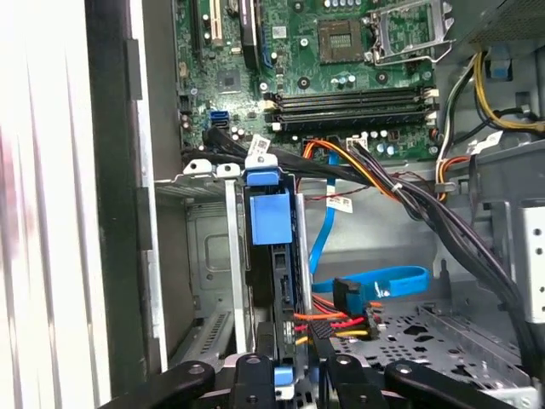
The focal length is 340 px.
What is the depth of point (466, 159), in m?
0.287
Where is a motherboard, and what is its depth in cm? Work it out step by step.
Pixel: (286, 72)
Edge pixels: (179, 80), (433, 80)
Apparent span = 433 - 179 = 254 px
Actual span ≈ 24.6 cm
Depth = focal length × actual span / apparent span = 340 × 24.6 / 254 = 32.9 cm
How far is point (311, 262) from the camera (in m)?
0.267
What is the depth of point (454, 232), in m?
0.229
